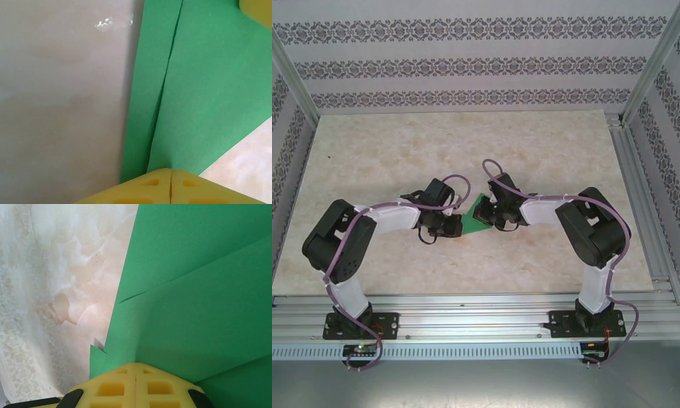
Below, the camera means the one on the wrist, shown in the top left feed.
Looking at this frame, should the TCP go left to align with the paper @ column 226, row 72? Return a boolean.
False
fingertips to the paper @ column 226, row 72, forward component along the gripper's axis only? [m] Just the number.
0.022
